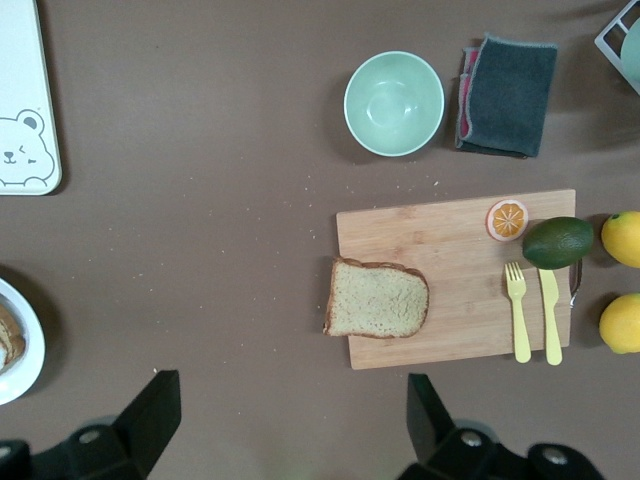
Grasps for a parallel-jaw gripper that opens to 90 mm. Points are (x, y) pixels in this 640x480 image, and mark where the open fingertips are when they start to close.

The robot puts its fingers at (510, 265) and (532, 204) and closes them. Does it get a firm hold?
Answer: No

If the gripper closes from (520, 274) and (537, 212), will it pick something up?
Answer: No

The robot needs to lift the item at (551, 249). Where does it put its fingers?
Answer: [[544, 272], [565, 210]]

